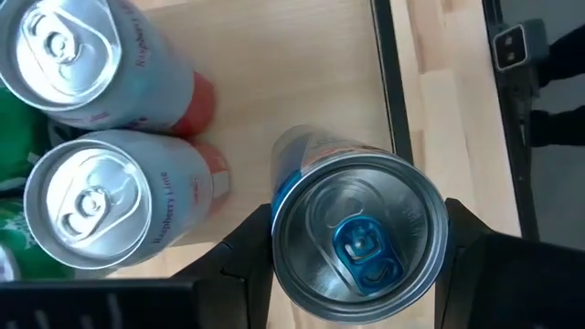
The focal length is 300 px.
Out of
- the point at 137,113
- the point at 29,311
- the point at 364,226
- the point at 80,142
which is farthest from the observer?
the point at 137,113

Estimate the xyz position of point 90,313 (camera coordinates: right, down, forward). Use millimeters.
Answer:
(-26, 19, 38)

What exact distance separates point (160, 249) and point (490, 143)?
16.03 inches

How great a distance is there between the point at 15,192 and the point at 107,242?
0.206 feet

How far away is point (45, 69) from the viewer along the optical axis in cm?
12.1

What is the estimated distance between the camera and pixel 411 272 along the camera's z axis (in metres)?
0.087

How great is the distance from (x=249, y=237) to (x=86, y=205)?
8.4 centimetres

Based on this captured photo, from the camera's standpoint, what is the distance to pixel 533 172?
385mm

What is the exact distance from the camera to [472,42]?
14.83 inches

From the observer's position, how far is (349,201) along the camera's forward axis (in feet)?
0.286

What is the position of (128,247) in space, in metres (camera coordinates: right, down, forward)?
(-0.068, 0.033, 0.121)

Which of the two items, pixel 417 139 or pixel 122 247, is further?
pixel 417 139

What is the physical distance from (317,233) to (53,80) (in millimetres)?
124

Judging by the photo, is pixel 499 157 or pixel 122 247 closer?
pixel 122 247

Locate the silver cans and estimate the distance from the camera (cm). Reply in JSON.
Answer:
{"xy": [87, 201], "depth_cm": 12.0}

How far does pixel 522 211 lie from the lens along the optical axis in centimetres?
38.5

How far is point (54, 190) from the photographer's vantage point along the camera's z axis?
121mm

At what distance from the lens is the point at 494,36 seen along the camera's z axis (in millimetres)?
368
